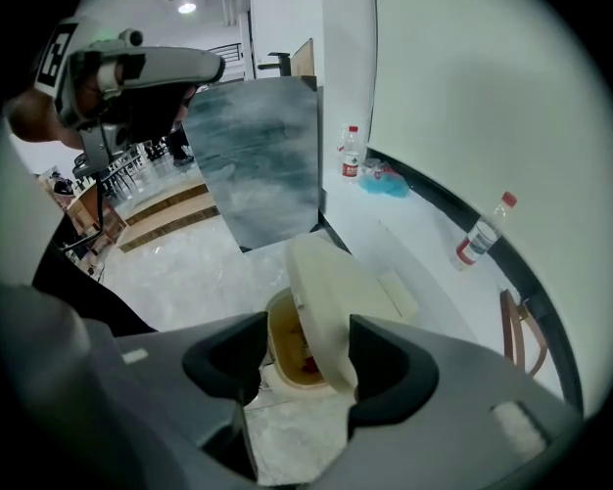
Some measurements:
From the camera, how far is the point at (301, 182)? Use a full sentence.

As far as I can tell, the point at (301, 182) is 27 inches from the camera.

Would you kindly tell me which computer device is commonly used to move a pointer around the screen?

A mouse

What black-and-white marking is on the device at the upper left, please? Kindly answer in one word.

Squares

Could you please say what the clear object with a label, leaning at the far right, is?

A plastic bottle

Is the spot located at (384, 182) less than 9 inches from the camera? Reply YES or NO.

NO.

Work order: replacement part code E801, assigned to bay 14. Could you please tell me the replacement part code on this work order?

E801

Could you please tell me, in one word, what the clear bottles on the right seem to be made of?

Plastic

